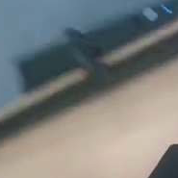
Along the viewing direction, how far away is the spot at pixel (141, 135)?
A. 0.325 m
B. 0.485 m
A. 0.325 m
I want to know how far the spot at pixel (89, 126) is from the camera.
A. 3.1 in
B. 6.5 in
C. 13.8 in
C. 13.8 in
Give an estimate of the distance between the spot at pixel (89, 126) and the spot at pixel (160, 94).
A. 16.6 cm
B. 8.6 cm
B. 8.6 cm
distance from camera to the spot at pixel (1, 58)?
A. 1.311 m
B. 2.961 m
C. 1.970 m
A. 1.311 m
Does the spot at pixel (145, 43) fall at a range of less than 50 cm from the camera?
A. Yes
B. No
A. Yes
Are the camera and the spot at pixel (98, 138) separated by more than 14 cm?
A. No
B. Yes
B. Yes
